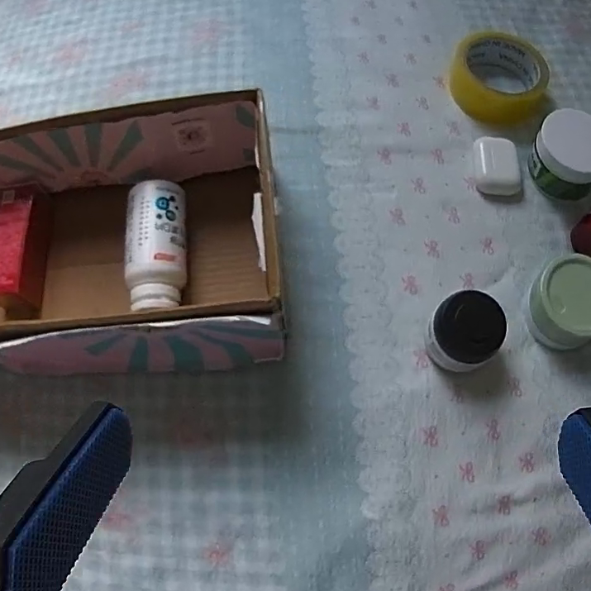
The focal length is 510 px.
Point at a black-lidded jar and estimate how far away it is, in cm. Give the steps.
Location: (468, 329)
Opposite edges: (433, 363), (496, 300)
Size in pixels = sqrt((496 - 433)**2 + (363 - 300)**2) = 89 px
Actual size ~ 6.4 cm
Distance from the camera = focal length * actual size / size in pixels = 510 * 6.4 / 89 = 36.7 cm
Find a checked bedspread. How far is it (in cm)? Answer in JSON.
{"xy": [264, 544], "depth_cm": 31.9}
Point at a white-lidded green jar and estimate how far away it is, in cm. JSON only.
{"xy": [571, 155], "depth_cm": 39.8}
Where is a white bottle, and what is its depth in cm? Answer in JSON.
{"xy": [154, 244], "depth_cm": 36.5}
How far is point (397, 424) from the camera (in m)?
0.360
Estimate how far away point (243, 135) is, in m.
0.398
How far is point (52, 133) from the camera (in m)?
0.355
